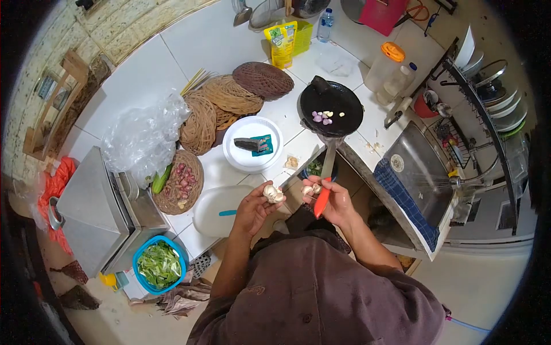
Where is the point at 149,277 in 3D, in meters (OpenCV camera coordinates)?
(-0.453, 0.403, 0.443)

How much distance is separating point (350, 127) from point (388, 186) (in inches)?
10.89

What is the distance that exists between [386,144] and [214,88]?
701 millimetres

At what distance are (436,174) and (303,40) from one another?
989 millimetres

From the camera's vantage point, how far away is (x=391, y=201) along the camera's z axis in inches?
23.16

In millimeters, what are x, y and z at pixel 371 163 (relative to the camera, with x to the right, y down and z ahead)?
(381, -21, 598)

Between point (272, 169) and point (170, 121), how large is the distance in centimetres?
38.0

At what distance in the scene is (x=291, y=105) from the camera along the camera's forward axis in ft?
2.200

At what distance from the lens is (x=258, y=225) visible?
0.422m

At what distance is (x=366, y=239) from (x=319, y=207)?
0.464ft

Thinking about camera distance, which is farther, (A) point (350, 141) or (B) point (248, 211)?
(A) point (350, 141)

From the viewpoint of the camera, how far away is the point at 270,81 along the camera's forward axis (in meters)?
0.587

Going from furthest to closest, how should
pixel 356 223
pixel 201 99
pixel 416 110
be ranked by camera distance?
pixel 416 110 > pixel 201 99 > pixel 356 223

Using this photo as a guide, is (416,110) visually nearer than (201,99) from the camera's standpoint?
No

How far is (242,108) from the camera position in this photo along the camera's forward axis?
57.0 centimetres

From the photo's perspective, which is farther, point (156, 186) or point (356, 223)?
point (156, 186)

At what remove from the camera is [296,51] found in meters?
0.676

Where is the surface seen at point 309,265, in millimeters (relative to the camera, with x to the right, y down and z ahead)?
(68, 173, 279)

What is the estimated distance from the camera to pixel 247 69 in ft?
1.921

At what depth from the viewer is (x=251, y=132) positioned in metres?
0.626

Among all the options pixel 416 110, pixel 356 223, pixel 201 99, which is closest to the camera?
pixel 356 223

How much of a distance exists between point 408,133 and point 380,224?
0.663 metres

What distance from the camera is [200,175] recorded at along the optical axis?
581 millimetres
